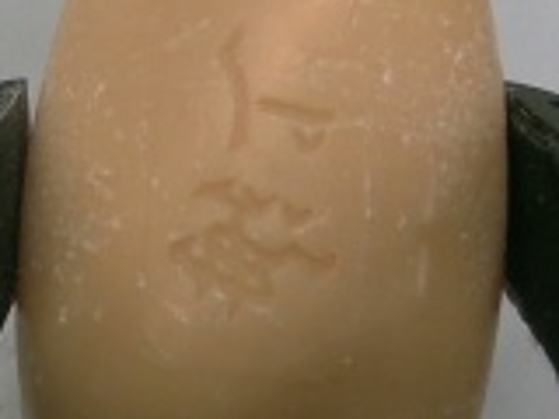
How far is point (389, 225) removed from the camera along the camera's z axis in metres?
0.081

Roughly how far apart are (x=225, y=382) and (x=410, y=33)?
0.142 feet

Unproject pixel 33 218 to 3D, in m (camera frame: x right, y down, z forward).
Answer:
(-0.030, 0.001, 0.089)

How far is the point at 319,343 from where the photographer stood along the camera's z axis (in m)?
0.078

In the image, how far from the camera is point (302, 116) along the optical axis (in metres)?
0.079

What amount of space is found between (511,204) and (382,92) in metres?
0.028

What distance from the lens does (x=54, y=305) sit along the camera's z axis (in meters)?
0.083

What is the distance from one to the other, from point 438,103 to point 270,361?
0.034 meters

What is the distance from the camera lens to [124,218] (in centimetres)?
8.0

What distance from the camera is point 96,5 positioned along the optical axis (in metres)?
0.089

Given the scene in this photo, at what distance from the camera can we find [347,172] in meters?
0.080

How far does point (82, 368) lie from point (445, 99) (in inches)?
1.95

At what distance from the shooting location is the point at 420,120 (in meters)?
0.084

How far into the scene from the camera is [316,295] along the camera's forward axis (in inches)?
3.08

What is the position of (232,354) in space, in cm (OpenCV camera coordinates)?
(-0.5, 1.4, 7.7)

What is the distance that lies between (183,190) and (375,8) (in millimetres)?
30

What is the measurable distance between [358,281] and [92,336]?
0.028 metres

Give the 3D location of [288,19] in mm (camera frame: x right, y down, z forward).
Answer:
(1, -21, 82)
